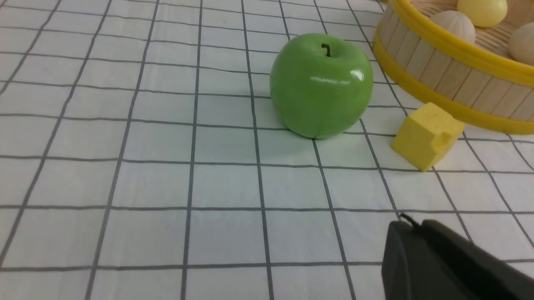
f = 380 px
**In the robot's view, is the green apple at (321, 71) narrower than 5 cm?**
No

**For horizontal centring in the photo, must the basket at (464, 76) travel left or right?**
Left

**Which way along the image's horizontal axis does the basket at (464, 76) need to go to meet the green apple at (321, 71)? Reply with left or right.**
Left

